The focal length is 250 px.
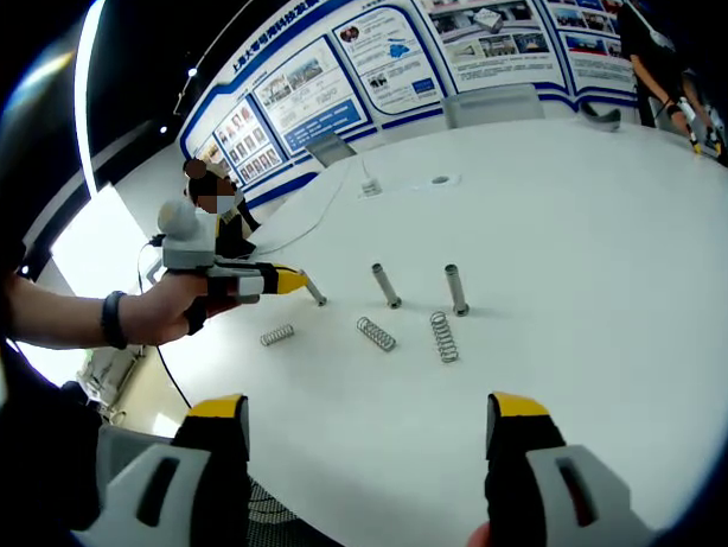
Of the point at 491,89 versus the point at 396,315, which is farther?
the point at 491,89

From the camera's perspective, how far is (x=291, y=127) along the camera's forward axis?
2.380 meters

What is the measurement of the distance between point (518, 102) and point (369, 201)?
0.788 meters

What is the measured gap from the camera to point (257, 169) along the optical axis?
9.990 feet

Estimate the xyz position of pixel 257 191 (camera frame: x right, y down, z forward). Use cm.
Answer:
(-158.8, -123.1, 335.8)

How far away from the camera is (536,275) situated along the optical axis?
219 mm

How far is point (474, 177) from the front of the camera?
44.7 cm

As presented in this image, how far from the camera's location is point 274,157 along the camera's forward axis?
2785 mm

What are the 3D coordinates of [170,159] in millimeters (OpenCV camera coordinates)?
(-3652, -2173, 3267)

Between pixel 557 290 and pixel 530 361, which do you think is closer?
pixel 530 361

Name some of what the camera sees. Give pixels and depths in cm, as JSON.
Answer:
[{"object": "pins", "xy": [385, 285], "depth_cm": 26.3}, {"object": "springs", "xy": [376, 332], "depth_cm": 25.5}]

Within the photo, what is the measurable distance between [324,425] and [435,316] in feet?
0.508

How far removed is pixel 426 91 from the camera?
64.11 inches

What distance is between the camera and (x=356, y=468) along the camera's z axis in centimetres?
15.7

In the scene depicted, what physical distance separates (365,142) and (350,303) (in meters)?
2.330

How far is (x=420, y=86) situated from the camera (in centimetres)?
160.4

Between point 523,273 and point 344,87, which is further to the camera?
point 344,87

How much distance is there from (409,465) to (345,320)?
186 mm
